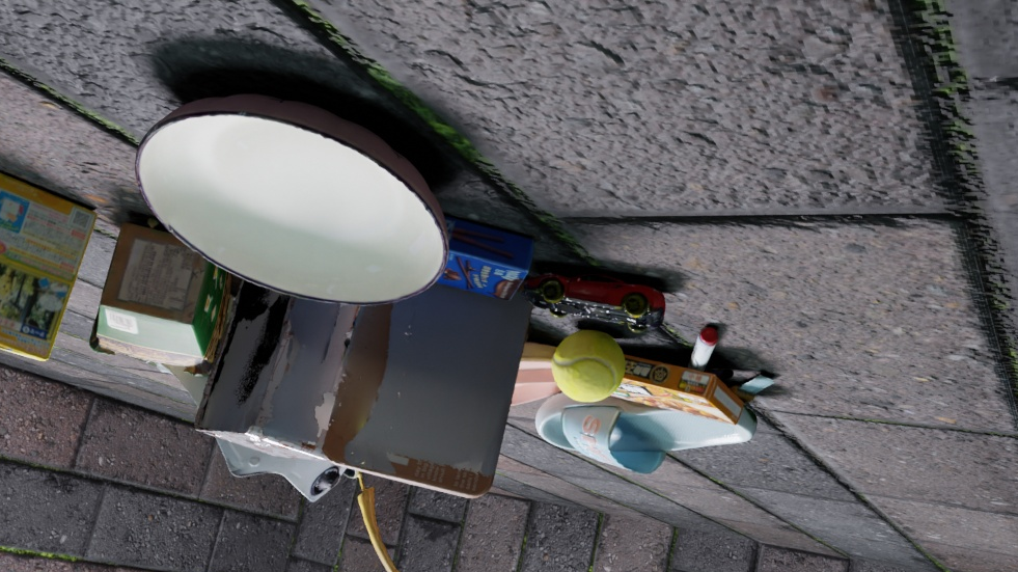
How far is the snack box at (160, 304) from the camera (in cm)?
85.7
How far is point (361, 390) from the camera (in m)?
0.686
